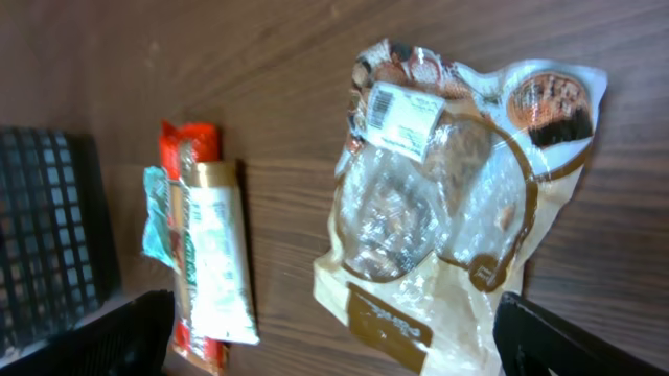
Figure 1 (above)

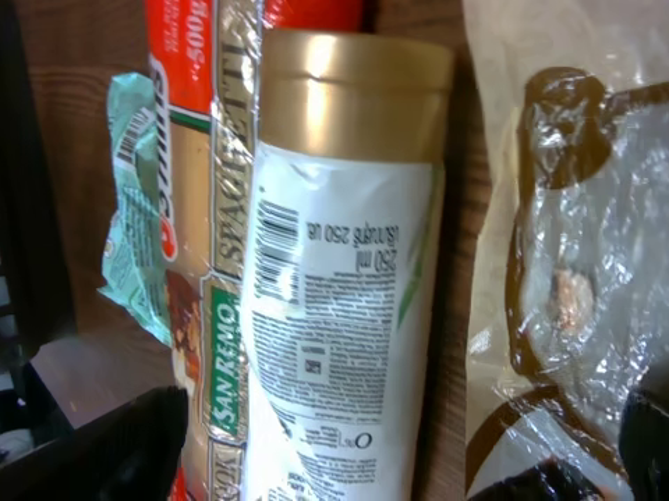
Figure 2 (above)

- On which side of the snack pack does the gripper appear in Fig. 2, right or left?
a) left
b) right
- a
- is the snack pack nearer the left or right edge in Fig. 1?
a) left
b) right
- b
